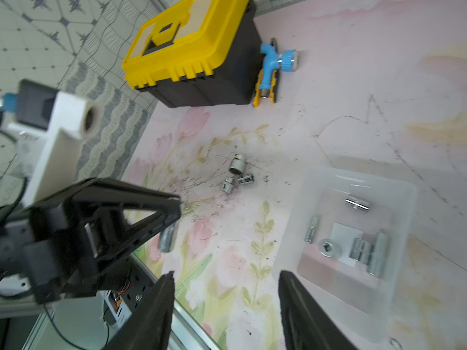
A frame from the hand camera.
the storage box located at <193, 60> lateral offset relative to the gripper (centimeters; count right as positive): -6.2
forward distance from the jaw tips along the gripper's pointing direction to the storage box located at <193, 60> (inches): 13.7
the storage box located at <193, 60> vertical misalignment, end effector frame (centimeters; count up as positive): 9.7
